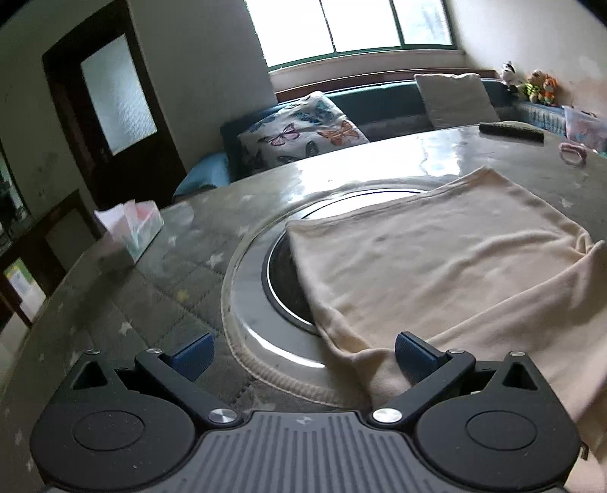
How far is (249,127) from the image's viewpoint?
159.9 centimetres

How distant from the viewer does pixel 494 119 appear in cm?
151.7

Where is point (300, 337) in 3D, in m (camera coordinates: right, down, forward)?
(-0.004, 0.053, 0.208)

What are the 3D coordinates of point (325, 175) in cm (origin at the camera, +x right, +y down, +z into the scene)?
(3.2, -15.1, 44.8)

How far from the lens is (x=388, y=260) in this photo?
0.793ft

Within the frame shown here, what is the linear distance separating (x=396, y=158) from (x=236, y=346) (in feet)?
1.315

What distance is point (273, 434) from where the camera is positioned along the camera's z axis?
55mm

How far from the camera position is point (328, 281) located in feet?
0.785

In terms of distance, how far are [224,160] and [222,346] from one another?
149.7cm

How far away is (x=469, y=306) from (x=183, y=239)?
1.249 feet

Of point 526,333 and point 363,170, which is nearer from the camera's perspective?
point 526,333

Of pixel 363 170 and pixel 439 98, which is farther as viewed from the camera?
pixel 439 98

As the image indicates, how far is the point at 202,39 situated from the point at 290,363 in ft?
6.747

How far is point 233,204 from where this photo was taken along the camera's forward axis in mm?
449

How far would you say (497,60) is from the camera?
62.23 inches

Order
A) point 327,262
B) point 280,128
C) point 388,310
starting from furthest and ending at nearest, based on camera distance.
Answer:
point 280,128, point 327,262, point 388,310

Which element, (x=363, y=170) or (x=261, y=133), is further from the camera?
(x=261, y=133)

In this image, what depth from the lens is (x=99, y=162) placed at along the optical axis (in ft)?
5.953

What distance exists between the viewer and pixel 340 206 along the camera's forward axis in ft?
1.154

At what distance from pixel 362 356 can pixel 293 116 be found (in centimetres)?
160.8

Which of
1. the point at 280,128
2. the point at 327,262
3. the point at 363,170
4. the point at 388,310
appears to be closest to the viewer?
the point at 388,310

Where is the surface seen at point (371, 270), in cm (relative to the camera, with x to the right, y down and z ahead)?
(5.6, 0.3, 23.8)

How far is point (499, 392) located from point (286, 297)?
0.201 meters
